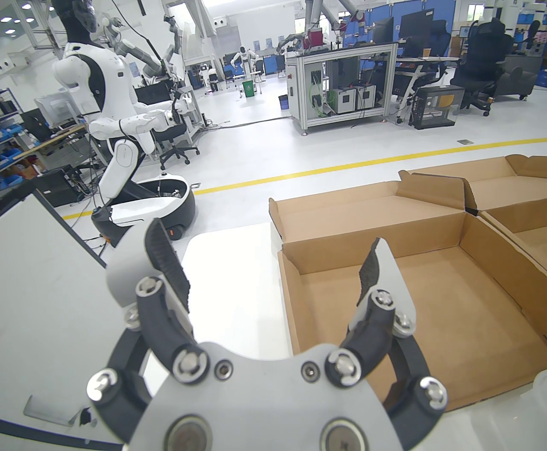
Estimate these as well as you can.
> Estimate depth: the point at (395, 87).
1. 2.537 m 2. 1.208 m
1
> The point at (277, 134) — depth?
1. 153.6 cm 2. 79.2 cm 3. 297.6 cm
3
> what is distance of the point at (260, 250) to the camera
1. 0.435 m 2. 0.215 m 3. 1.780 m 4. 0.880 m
1
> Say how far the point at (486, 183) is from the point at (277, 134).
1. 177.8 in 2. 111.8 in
2
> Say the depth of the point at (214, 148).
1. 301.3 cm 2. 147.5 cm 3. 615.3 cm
1
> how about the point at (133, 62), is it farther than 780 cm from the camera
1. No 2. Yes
1
